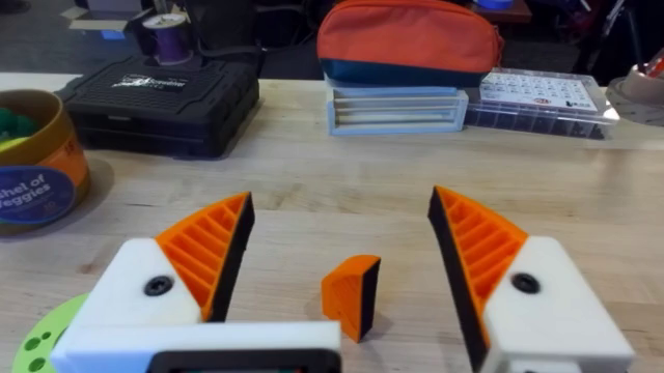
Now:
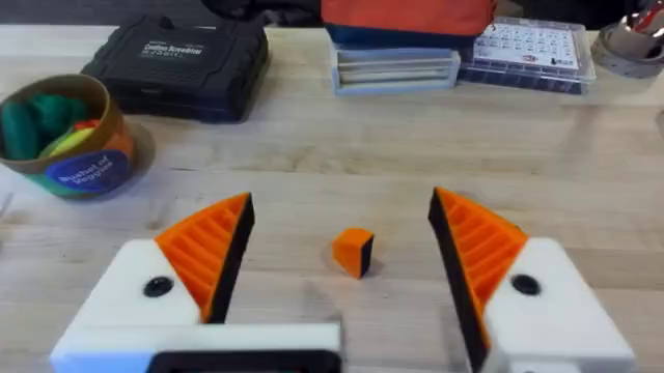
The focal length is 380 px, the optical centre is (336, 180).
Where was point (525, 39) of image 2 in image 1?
[534, 86]
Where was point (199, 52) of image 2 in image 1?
[182, 84]
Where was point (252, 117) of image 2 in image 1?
[234, 154]
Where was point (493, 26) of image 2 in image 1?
[497, 75]
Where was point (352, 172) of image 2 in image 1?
[348, 211]
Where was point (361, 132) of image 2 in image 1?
[359, 170]
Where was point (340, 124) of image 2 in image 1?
[335, 163]
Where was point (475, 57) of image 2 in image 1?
[483, 99]
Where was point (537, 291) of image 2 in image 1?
on the gripper
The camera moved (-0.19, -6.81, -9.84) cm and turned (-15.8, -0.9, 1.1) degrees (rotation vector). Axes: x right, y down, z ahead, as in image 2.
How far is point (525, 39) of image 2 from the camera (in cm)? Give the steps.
Same point in image 1: (534, 86)
Lens distortion: small
Corrected for the turn = (534, 86) rotated by (15.8, 0.9, -1.1) degrees = (563, -43)
Shift in y = -43 - 39 = -82 px
Pixels from centre = -43 - 180 = -223 px
Depth = (focal length * move down - pixels from centre * move ahead) / shift = (380 * (-6.81) - (-223) * (-9.84)) / (-82) = (-2587.8 - 2194.32) / (-82) = -4782.12 / (-82) = 58.3 cm
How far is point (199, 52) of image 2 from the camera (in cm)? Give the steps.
Same point in image 1: (182, 84)
Lens distortion: small
Corrected for the turn = (182, 84) rotated by (15.8, 0.9, -1.1) degrees = (168, -35)
Shift in y = -35 - 52 = -87 px
Pixels from centre = -35 - 180 = -215 px
Depth = (focal length * move down - pixels from centre * move ahead) / shift = (380 * (-6.81) - (-215) * (-9.84)) / (-87) = (-2587.8 - 2115.6) / (-87) = -4703.4 / (-87) = 54.1 cm
